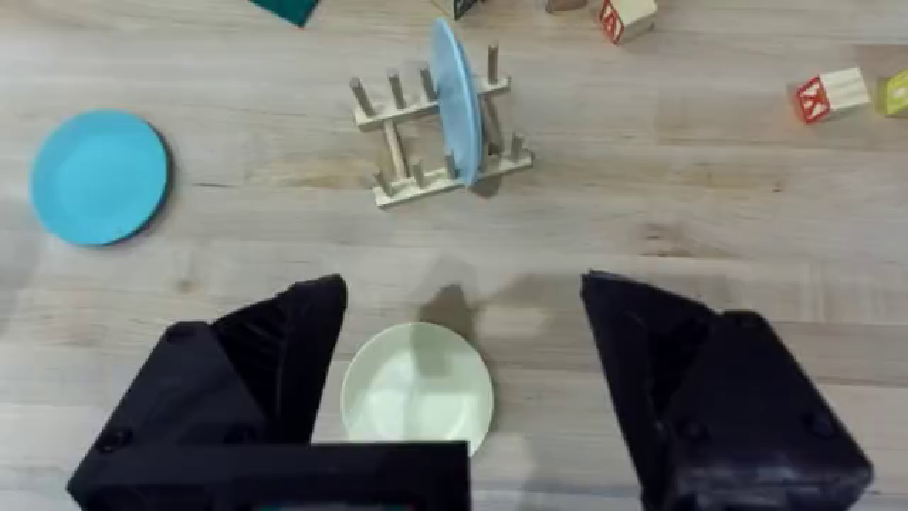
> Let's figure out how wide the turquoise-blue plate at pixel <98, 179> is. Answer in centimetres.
Best guess: 11.9 cm.
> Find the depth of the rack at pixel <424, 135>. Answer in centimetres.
I'd estimate 42.6 cm.
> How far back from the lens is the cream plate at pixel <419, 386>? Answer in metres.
Depth: 0.393 m.
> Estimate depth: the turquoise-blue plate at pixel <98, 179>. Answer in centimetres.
It's about 42.9 cm away.
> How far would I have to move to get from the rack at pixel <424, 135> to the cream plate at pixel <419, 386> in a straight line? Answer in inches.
Approximately 7.9 in.
